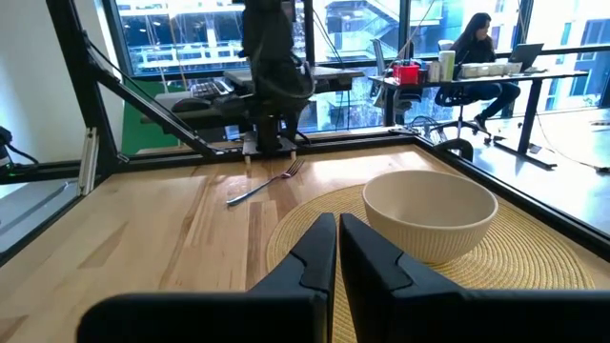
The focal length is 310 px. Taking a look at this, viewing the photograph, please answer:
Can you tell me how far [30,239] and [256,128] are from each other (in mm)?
441

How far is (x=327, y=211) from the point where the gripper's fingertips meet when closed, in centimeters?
37.9

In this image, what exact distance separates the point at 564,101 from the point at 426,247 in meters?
4.715

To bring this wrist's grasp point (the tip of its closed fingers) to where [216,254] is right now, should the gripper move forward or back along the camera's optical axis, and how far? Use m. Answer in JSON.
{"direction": "forward", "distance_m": 0.286}

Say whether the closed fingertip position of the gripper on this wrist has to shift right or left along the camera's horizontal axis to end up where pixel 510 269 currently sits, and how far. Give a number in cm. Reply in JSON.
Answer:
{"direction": "right", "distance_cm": 21.1}

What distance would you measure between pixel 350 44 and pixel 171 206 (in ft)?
10.441

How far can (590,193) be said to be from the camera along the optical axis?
7.788 ft

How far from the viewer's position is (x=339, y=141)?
0.791 meters

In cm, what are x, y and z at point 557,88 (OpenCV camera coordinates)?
(301.3, -103.0, 374.1)

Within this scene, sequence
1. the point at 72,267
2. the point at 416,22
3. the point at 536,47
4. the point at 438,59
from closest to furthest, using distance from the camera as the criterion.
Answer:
1. the point at 72,267
2. the point at 438,59
3. the point at 536,47
4. the point at 416,22

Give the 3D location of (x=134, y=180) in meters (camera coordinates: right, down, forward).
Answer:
(-0.369, 0.017, 0.648)

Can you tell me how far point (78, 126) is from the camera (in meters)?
3.026

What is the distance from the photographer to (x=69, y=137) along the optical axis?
9.943ft

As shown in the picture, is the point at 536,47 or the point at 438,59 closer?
the point at 438,59

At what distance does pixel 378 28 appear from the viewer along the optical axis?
327.8 centimetres

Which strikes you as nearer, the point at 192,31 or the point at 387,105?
the point at 387,105

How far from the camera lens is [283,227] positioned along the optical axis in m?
0.448

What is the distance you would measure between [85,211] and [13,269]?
0.497 feet

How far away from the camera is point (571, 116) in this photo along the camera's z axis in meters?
4.030

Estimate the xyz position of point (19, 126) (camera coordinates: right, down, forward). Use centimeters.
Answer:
(-273.5, -43.4, 288.1)

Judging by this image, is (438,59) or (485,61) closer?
(438,59)

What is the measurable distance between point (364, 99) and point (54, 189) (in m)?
2.794

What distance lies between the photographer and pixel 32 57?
8.959 ft

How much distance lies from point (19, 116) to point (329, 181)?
3.600m

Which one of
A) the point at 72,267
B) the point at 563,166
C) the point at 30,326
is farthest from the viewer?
the point at 563,166

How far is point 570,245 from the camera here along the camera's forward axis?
0.375 m

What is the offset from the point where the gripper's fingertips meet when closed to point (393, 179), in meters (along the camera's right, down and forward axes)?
(0.102, -0.009, 0.312)
